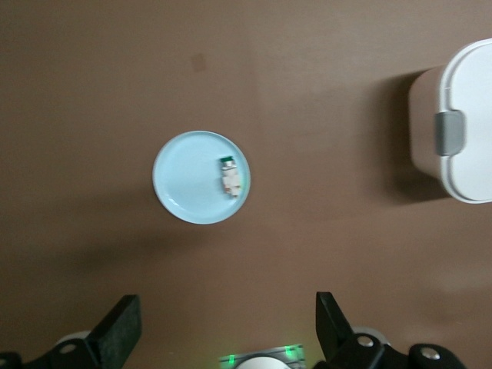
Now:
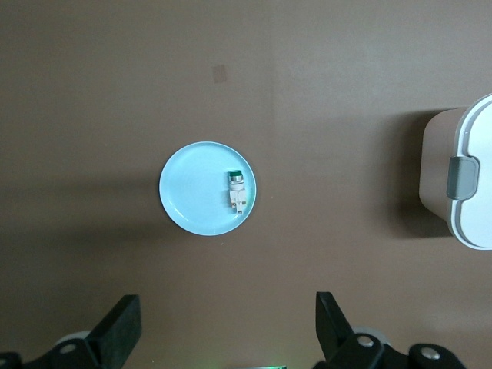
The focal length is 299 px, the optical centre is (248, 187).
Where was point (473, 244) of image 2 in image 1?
[469, 198]
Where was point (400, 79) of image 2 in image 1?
[378, 45]
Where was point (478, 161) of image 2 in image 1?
[463, 113]
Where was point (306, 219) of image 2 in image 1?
[302, 196]
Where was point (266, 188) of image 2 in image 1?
[259, 171]
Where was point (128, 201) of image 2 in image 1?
[126, 200]
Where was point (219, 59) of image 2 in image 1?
[196, 48]
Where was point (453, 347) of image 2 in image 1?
[464, 306]
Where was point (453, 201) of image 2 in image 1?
[443, 158]
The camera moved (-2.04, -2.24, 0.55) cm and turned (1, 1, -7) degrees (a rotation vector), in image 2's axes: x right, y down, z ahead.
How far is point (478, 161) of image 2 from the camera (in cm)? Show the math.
Same point in image 1: (463, 113)
Lens distortion: small
With the camera's turn undone = (463, 113) rotated by (-1, -1, 7) degrees = (461, 145)
Parallax in x = 461 - 478 = -17 px
Pixels from centre = 461 - 248 = 213 px
Depth = (focal length * move right - pixels from centre * move ahead) / parallax = (299 * (-2.04) - 213 * 0.55) / (-17) = (-609.96 - 117.15) / (-17) = -727.11 / (-17) = 42.8 cm
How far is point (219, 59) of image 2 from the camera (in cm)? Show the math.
Same point in image 1: (196, 48)
Lens distortion: small
With the camera's turn undone = (196, 48) rotated by (-1, -1, 7) degrees = (208, 48)
Parallax in x = 208 - 219 = -11 px
Pixels from centre = 208 - 248 = -40 px
Depth = (focal length * move right - pixels from centre * move ahead) / parallax = (299 * (-2.04) - (-40) * 0.55) / (-11) = (-609.96 - (-22)) / (-11) = -587.96 / (-11) = 53.5 cm
